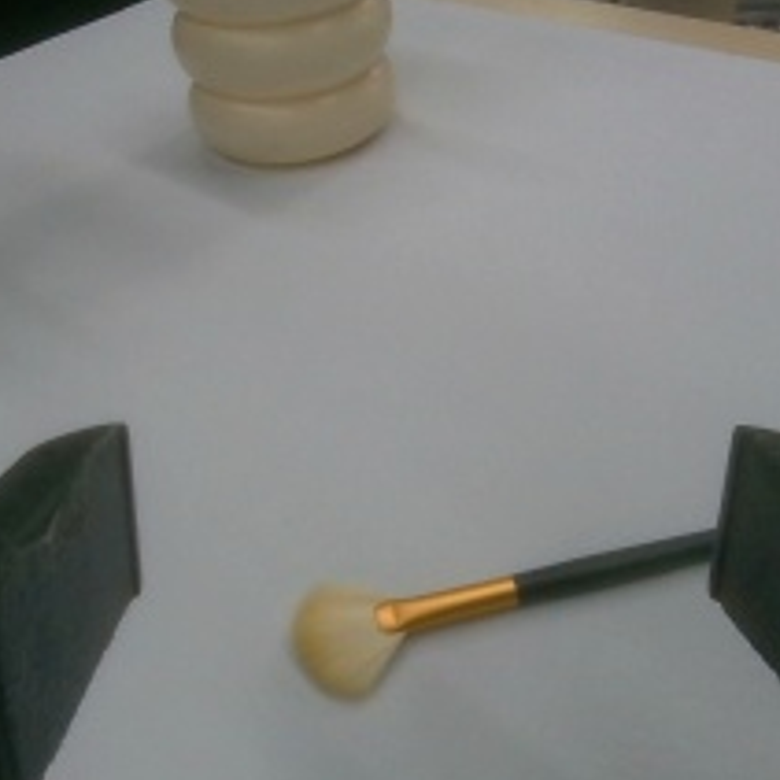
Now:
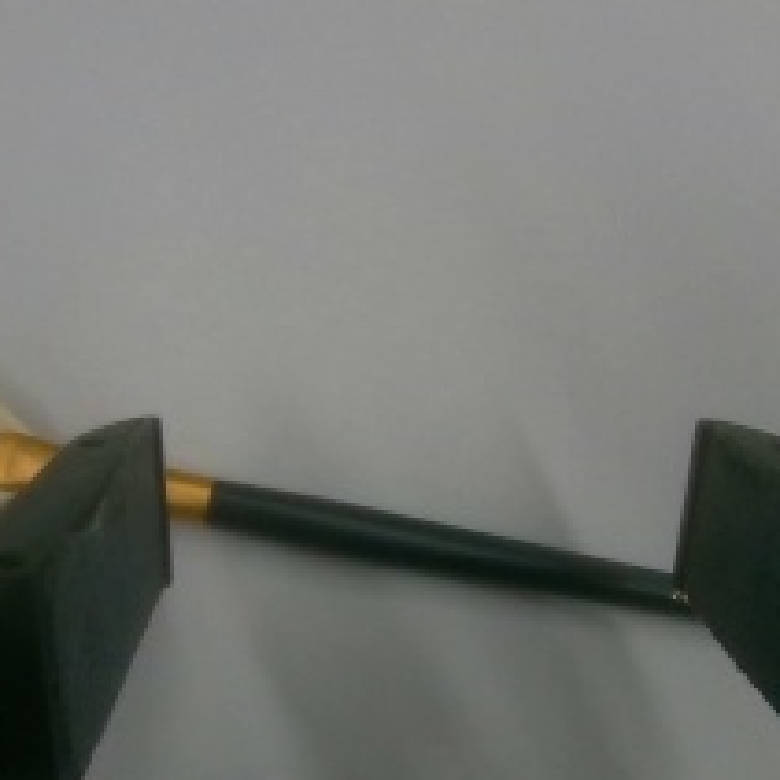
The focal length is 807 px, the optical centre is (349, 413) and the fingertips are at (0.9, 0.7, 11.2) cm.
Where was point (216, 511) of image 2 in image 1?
[522, 592]
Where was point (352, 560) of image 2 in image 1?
[612, 589]
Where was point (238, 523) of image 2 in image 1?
[538, 594]
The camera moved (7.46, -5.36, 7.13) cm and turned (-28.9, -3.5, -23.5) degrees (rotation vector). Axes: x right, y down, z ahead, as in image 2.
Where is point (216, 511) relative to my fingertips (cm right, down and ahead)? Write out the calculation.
Match in image 1: (522, 592)
Lens distortion: small
Without the rotation = (522, 592) rotated by (28.9, 3.5, 23.5) degrees = (570, 254)
Parallax in x = 570 - 216 = 354 px
Pixels from centre = 570 - 349 = 221 px
Depth = (focal length * move right - pixels from centre * move ahead) / parallax = (807 * 7.46 - 221 * 7.13) / 354 = (6020.22 - 1575.73) / 354 = 4444.49 / 354 = 12.6 cm
Right of the camera = (x - centre x) * depth / focal length = (216 - 349) * 12.6 / 807 = -2.1 cm
Down from the camera = (y - centre y) * depth / focal length = (511 - 413) * 12.6 / 807 = 1.5 cm
Offset = (right, down, depth) - fingertips = (-2.1, 1.5, 12.6) - (0.9, 0.7, 11.2) = (-3.0, 0.8, 1.4) cm
Is that point where the fingertips would close? maybe
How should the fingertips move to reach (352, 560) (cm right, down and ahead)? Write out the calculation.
Match in image 1: (612, 589)
Lens distortion: small
Without the rotation = (612, 589) rotated by (28.9, 3.5, 23.5) degrees = (654, 288)
Parallax in x = 654 - 352 = 302 px
Pixels from centre = 654 - 349 = 305 px
Depth = (focal length * move right - pixels from centre * move ahead) / parallax = (807 * 7.46 - 305 * 7.13) / 302 = (6020.22 - 2174.65) / 302 = 3845.57 / 302 = 12.7 cm
Right of the camera = (x - centre x) * depth / focal length = (352 - 349) * 12.7 / 807 = 0.0 cm
Down from the camera = (y - centre y) * depth / focal length = (560 - 413) * 12.7 / 807 = 2.3 cm
Offset = (right, down, depth) - fingertips = (0.0, 2.3, 12.7) - (0.9, 0.7, 11.2) = (-0.9, 1.6, 1.5) cm
Is that point where the fingertips would close? no
